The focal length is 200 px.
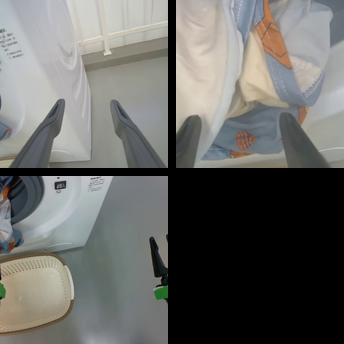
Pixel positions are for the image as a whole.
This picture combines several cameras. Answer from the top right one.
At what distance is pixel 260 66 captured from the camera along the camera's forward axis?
0.338ft

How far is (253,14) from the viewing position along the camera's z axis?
0.351 feet

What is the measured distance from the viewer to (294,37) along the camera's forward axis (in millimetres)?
115

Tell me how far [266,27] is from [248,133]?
74 millimetres

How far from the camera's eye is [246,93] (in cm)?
10.8

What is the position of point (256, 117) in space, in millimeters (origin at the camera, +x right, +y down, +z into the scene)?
(-3, 24, 140)

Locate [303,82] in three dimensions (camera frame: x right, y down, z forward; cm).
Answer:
(2.4, -0.1, 11.1)

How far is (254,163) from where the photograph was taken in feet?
0.910

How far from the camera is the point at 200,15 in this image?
4.36 inches

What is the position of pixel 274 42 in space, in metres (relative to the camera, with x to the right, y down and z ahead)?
(0.008, -0.022, 0.104)

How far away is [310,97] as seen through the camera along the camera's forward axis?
0.380 feet

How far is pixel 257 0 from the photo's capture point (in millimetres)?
112

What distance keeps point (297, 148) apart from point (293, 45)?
0.058 m

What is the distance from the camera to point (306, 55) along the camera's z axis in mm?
114
